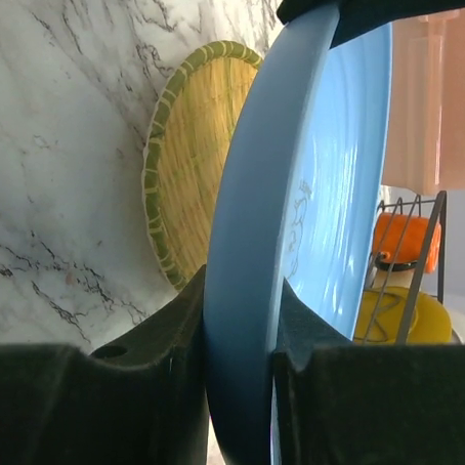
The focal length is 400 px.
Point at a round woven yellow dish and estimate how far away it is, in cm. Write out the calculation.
Position in the image: (200, 103)
Opposite edges: (159, 261), (220, 41)
Size in the image = √((220 - 159)² + (261 - 41)²) = 228 px
Actual size ≈ 13.5 cm
Depth = focal length × actual size / size in the image = 400 × 13.5 / 228 = 23.7 cm
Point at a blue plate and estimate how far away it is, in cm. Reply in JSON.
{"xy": [298, 242], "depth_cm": 18.9}
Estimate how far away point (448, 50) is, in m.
0.386
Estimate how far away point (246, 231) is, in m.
0.082
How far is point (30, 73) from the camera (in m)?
0.167
